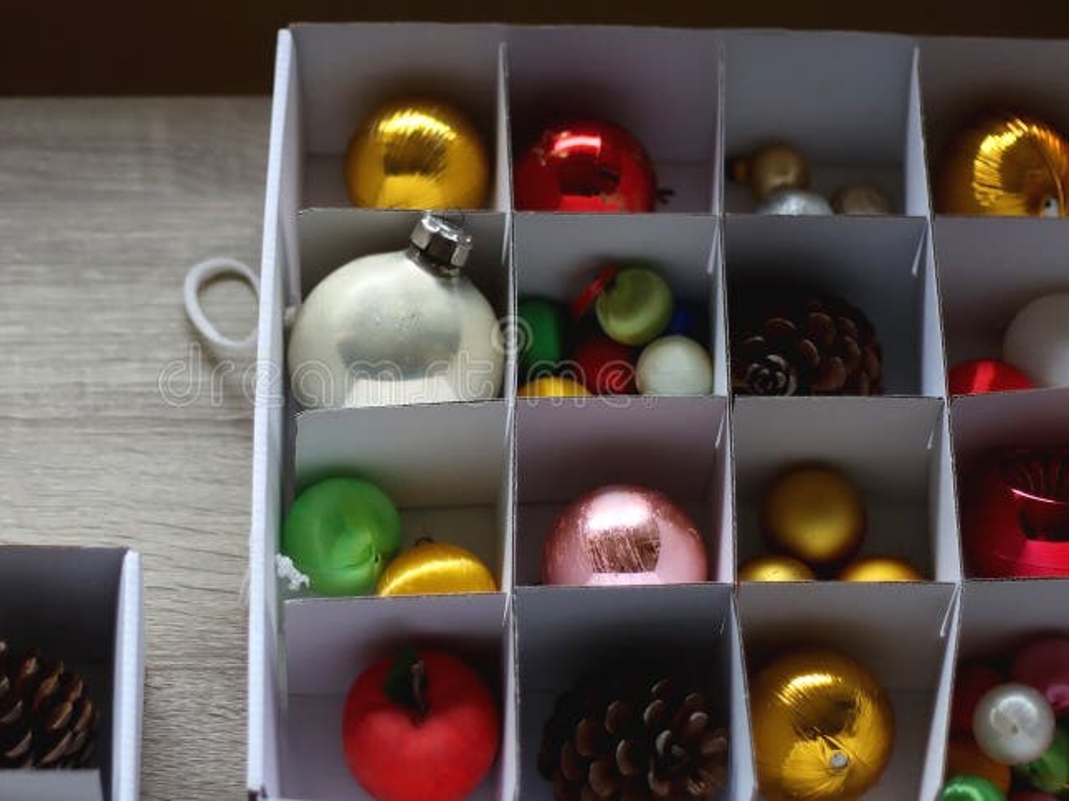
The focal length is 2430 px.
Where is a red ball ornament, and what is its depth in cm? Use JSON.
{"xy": [420, 729], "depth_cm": 89.3}
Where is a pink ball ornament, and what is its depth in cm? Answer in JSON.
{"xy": [623, 540], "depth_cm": 91.5}
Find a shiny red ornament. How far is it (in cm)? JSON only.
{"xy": [585, 170], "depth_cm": 97.0}
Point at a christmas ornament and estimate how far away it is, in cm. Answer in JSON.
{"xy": [399, 329], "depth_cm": 93.7}
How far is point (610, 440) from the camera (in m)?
0.946
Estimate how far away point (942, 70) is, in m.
0.989
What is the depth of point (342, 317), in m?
0.940
